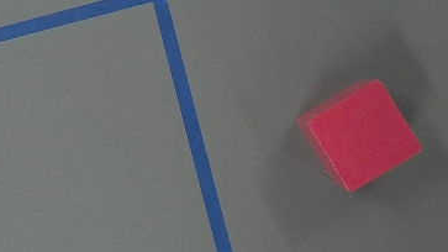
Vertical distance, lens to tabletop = 39.5 centimeters
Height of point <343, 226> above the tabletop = 0.0 centimeters
